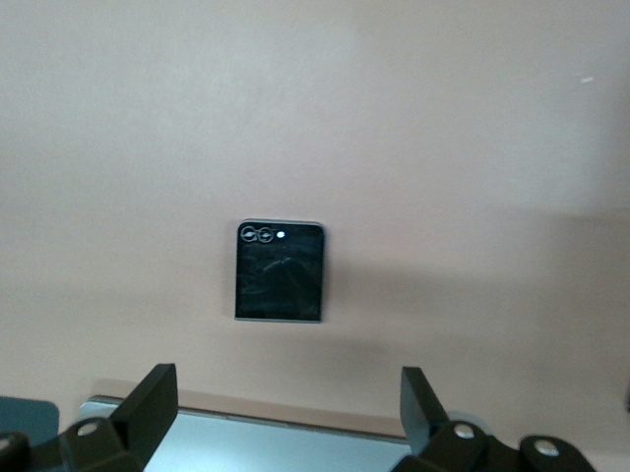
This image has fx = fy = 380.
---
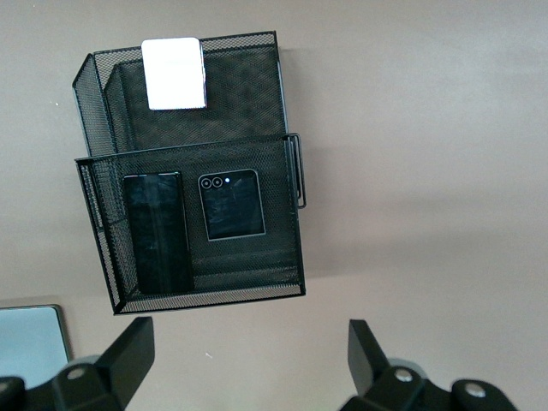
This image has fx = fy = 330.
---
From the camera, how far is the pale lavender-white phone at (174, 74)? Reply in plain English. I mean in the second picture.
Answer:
Around 0.423 m.
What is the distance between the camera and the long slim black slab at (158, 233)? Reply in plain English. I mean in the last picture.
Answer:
Roughly 0.410 m from the viewpoint.
